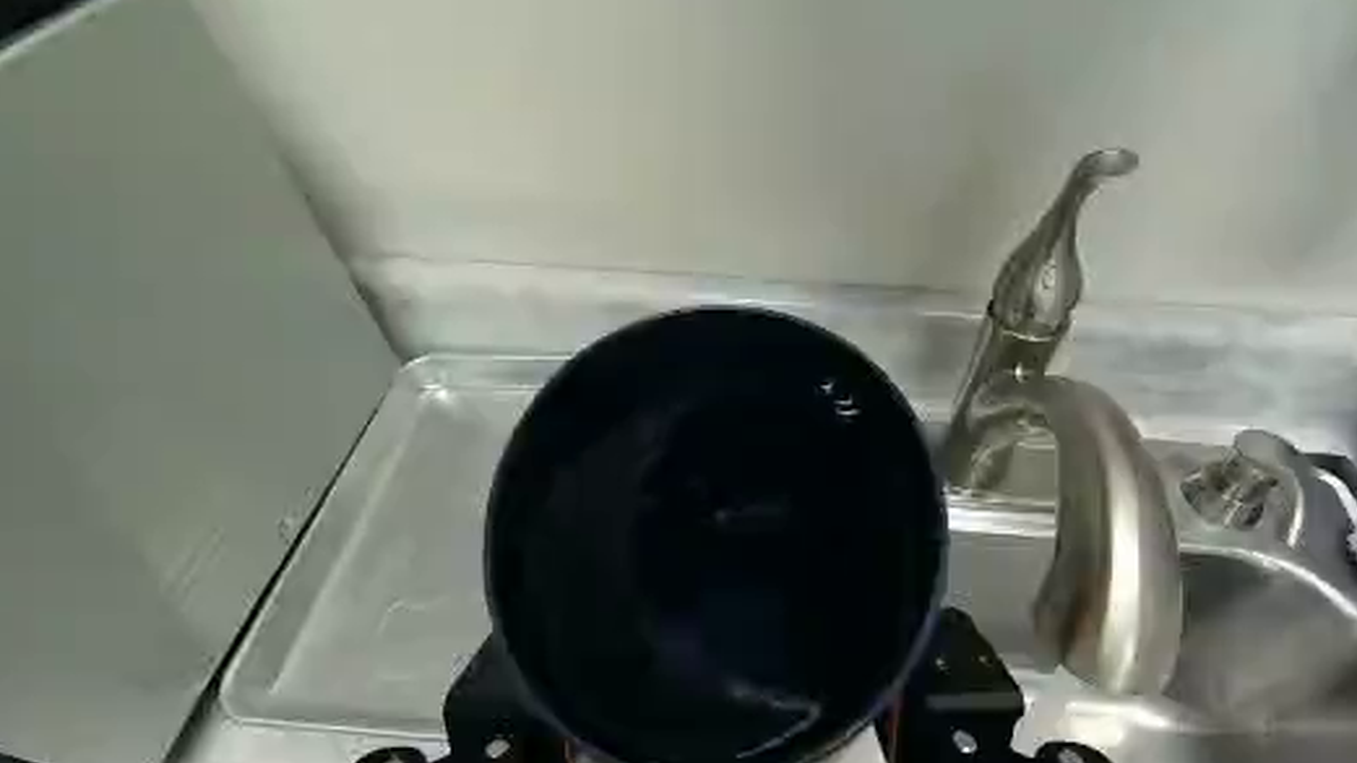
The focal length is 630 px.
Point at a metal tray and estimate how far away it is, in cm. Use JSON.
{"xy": [368, 626], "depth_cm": 42.8}
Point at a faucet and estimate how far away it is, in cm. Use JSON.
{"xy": [1108, 600], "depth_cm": 22.7}
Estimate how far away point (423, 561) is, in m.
0.458
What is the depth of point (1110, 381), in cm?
50.2
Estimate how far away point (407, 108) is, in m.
0.430
